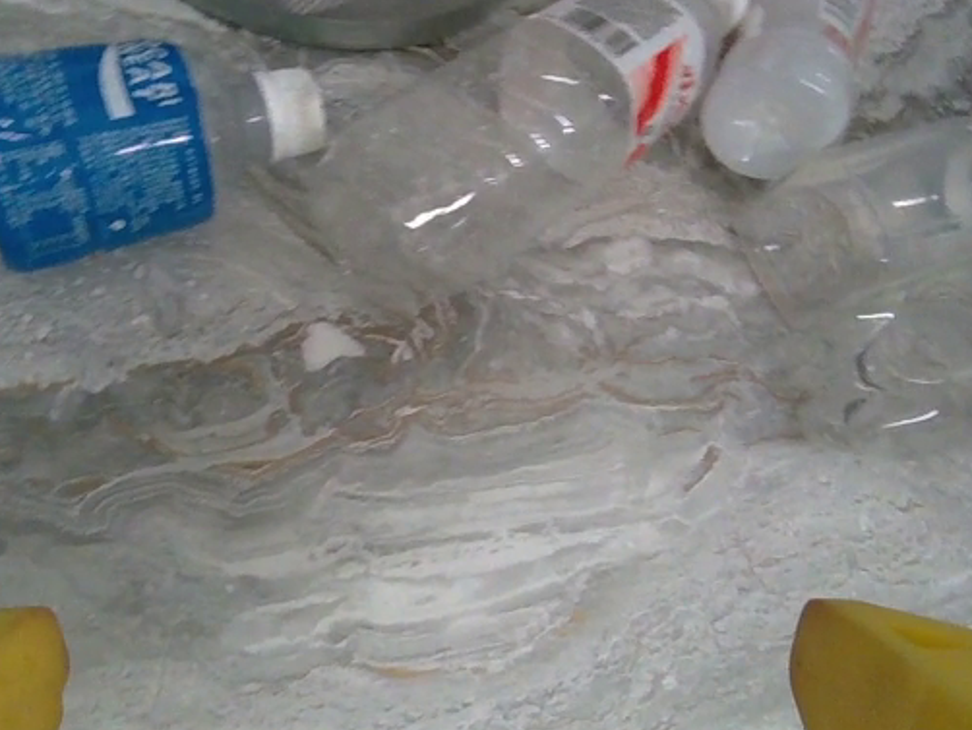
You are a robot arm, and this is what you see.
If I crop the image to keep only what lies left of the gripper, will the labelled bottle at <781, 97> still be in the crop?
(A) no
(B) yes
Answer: A
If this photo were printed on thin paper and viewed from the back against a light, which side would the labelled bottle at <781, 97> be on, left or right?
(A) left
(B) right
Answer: A
